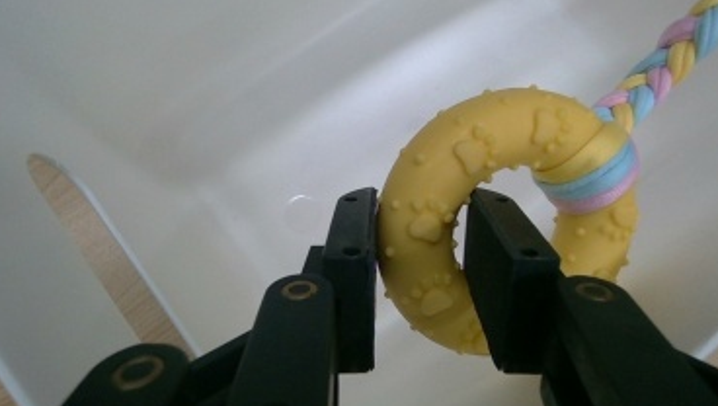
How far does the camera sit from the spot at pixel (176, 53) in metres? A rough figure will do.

0.19

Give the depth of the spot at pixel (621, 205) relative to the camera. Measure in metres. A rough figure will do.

0.09

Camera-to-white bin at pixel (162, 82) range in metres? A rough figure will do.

0.20

